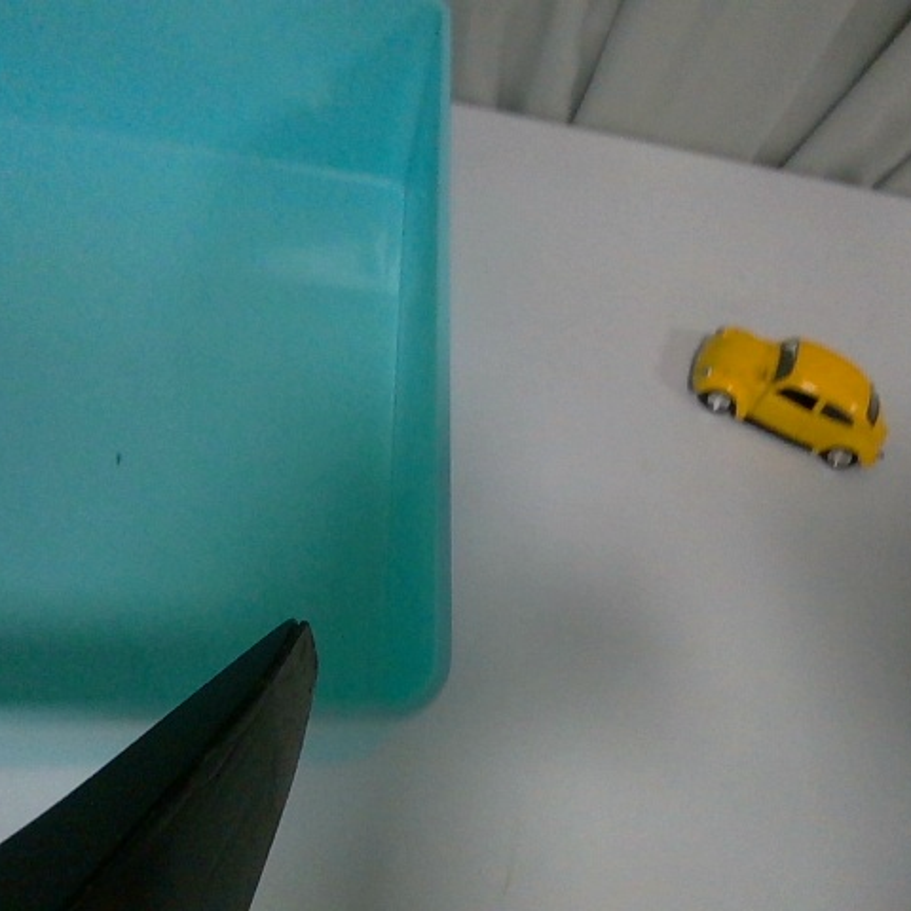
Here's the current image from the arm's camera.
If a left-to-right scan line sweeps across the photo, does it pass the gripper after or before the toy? before
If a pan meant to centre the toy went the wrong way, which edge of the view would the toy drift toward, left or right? right
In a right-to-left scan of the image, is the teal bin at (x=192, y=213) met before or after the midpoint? after
